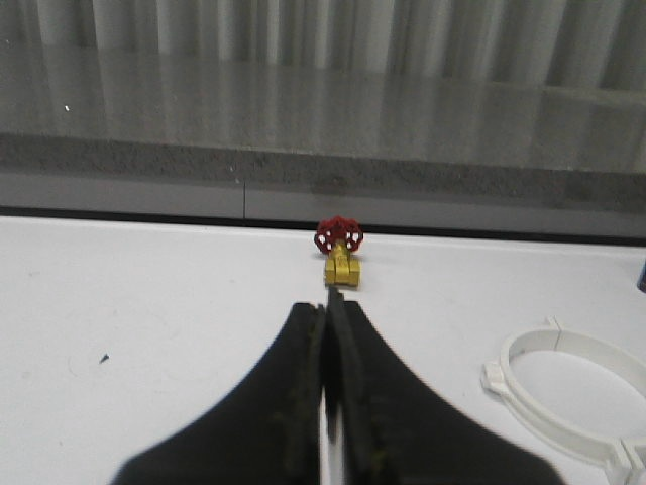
Q: Which is nearest the camera out of pixel (50, 142) and pixel (126, 443)? Answer in a sentence.
A: Between pixel (50, 142) and pixel (126, 443), the one that comes first in depth is pixel (126, 443).
Q: Between pixel (559, 357) and pixel (50, 142), what's the distance? Answer in a sentence.
A: The distance separating pixel (559, 357) and pixel (50, 142) is roughly 539 millimetres.
Q: depth from camera for pixel (426, 53)
Answer in a sentence.
A: From the viewpoint of this photo, pixel (426, 53) is 1096 millimetres away.
Q: With pixel (559, 357) as zero, what's the depth of pixel (622, 282)? Answer in a sentence.
A: The offset in depth of pixel (622, 282) relative to pixel (559, 357) is 118 millimetres.
Q: From the camera, how far is pixel (589, 383)? Answer in a sentence.
A: From the lens, pixel (589, 383) is about 389 millimetres away.
Q: Distance of pixel (589, 383) relative to pixel (55, 135)? Answer in a sentence.
A: A string stretched from pixel (55, 135) to pixel (589, 383) would measure 557 millimetres.
Q: Pixel (622, 282) is how far from pixel (126, 443)? Answer in a sentence.
A: Pixel (622, 282) lies at a distance from pixel (126, 443) of about 501 millimetres.
Q: From the camera, how far is pixel (55, 135)? Answer in a sentence.
A: From the viewpoint of this photo, pixel (55, 135) is 531 millimetres away.
